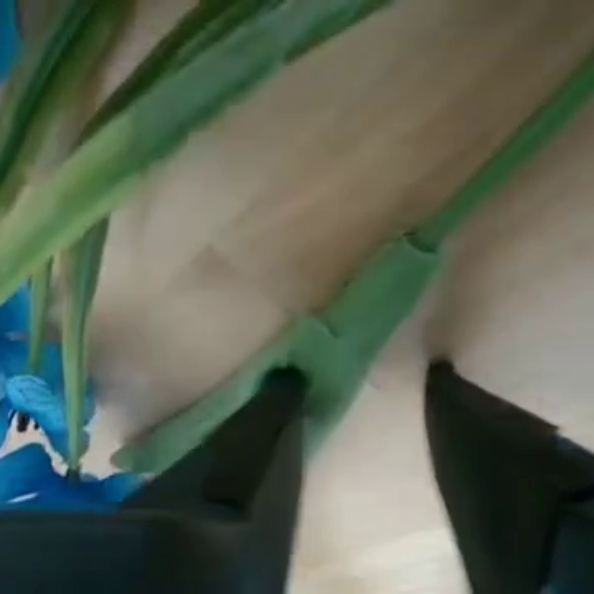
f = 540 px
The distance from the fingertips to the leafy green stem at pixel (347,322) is 2cm.
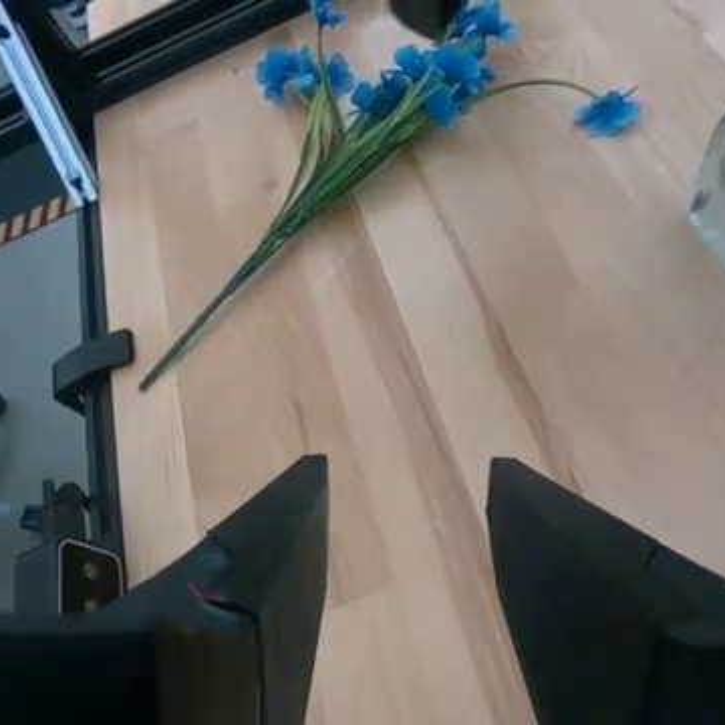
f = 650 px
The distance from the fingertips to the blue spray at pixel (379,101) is 36cm.
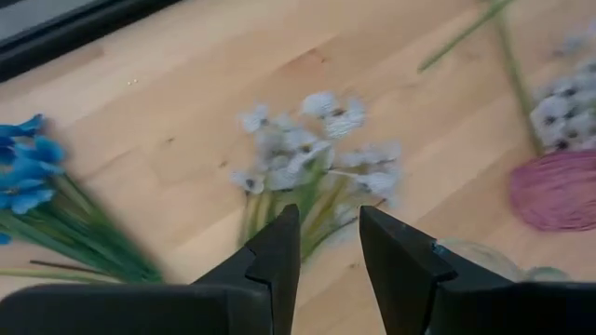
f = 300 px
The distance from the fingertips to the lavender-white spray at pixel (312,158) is 17cm.
